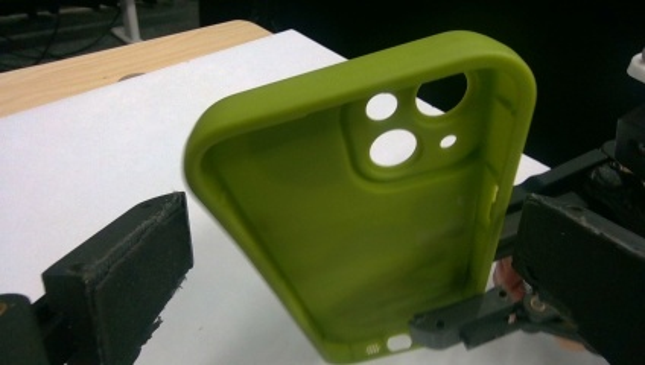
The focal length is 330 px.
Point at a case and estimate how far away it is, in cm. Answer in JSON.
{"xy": [320, 251], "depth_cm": 11.7}
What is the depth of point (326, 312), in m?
0.141
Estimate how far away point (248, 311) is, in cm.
20.7
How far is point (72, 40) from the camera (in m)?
1.526
